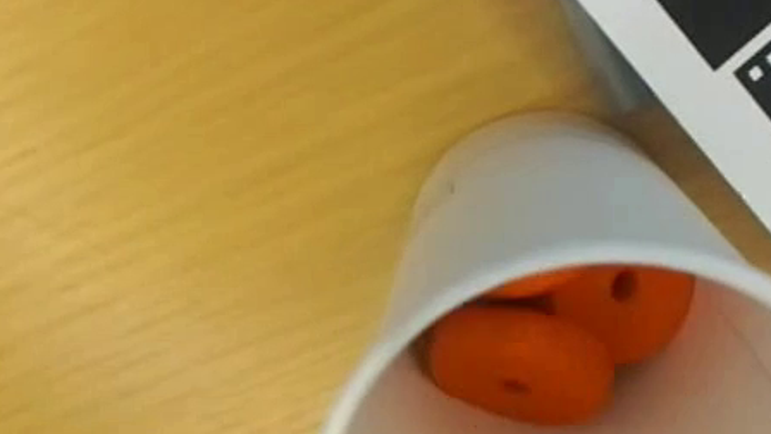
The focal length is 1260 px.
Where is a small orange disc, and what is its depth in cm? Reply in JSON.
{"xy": [517, 362], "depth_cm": 26.4}
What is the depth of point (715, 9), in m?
0.239
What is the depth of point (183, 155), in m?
0.274
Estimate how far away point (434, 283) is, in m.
0.179
